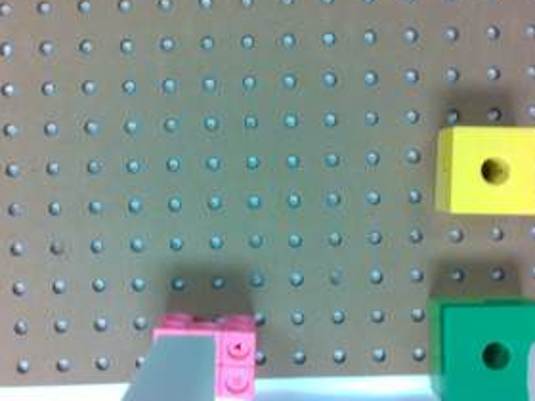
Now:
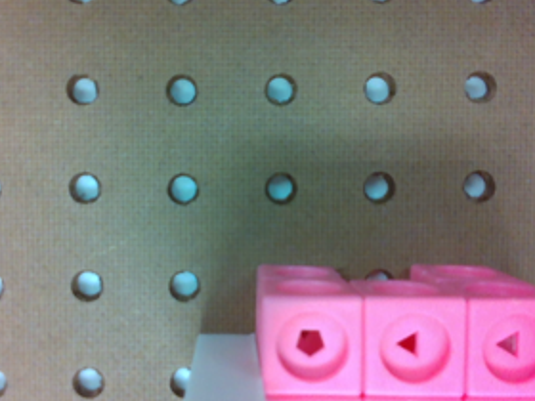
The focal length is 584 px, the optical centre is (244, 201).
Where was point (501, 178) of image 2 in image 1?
[266, 277]
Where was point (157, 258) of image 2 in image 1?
[129, 313]
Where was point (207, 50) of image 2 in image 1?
[146, 230]
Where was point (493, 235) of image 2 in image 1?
[264, 300]
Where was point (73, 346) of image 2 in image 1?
[96, 350]
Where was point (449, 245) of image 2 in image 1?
[247, 304]
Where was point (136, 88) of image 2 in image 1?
[118, 246]
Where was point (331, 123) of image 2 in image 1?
[197, 257]
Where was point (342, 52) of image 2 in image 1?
[201, 229]
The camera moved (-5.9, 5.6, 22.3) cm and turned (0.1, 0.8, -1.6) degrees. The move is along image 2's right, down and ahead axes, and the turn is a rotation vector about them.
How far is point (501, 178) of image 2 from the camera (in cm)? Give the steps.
Same point in image 1: (266, 277)
Lens distortion: small
Without the rotation = (266, 277) rotated by (-0.1, -0.8, 1.6) degrees = (256, 278)
Parallax in x = 256 - 501 = -245 px
Pixels from centre = 256 - 244 = 12 px
Depth = (focal length · move right - pixels from centre · move ahead) / parallax = (584 · (-5.9) - 12 · 22.3) / (-245) = (-3445.6 - 267.6) / (-245) = -3713.2 / (-245) = 15.2 cm
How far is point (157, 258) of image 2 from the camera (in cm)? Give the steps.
Same point in image 1: (129, 313)
Lens distortion: small
Without the rotation = (129, 313) rotated by (-0.1, -0.8, 1.6) degrees = (117, 311)
Parallax in y = 311 - 258 = 53 px
Pixels from centre = 311 - 201 = 110 px
Depth = (focal length · move down - pixels from centre · move ahead) / parallax = (584 · 5.6 - 110 · 22.3) / 53 = (3270.4 - 2453) / 53 = 817.4 / 53 = 15.4 cm
